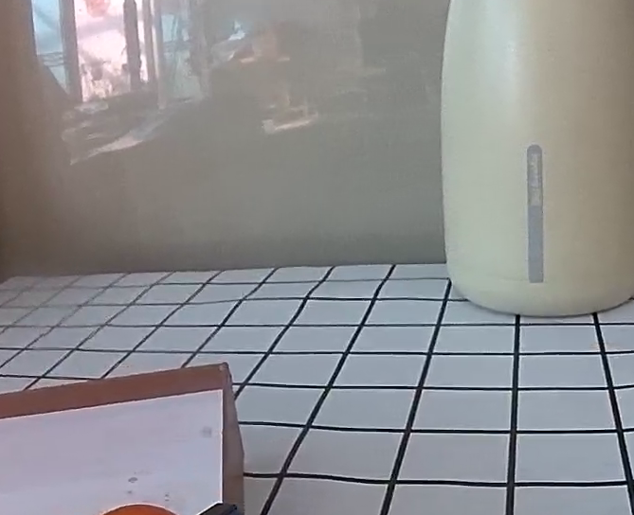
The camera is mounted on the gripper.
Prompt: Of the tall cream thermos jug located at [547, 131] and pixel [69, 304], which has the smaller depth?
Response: The tall cream thermos jug located at [547, 131].

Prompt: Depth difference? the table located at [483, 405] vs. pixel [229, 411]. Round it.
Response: 6 cm.

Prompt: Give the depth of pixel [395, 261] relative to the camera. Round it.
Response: 56 cm.

